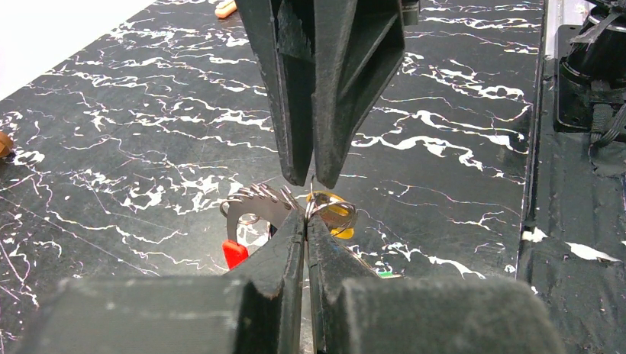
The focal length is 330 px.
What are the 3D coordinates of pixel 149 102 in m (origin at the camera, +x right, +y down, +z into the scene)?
(-0.218, -0.099, 0.436)

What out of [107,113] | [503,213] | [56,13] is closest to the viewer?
[503,213]

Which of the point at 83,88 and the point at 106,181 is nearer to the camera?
the point at 106,181

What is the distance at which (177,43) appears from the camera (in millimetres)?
540

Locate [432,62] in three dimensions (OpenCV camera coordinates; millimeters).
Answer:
(150, -143, 413)

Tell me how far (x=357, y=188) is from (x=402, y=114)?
0.365ft

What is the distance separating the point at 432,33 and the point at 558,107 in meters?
0.200

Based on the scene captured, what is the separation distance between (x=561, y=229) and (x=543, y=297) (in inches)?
2.46

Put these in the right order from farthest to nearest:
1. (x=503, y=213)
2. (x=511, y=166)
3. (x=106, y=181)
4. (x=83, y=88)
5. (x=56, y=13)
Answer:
(x=56, y=13) → (x=83, y=88) → (x=106, y=181) → (x=511, y=166) → (x=503, y=213)

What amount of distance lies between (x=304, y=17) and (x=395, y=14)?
0.127 feet

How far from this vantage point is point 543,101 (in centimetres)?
34.5

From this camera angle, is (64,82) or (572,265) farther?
(64,82)

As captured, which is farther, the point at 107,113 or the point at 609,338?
the point at 107,113

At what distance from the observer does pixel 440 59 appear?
1.364 ft

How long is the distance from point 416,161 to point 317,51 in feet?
0.714

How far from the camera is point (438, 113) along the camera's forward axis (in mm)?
351

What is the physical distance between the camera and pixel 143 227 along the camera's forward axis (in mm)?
301

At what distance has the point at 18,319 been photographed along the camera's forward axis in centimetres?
25.8

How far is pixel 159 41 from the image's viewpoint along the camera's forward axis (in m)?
0.555

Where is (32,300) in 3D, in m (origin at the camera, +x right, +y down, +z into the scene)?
(-0.232, 0.102, 0.267)

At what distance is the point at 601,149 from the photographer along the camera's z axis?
29.5 centimetres

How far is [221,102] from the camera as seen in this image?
0.415 metres

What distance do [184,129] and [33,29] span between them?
37.1cm
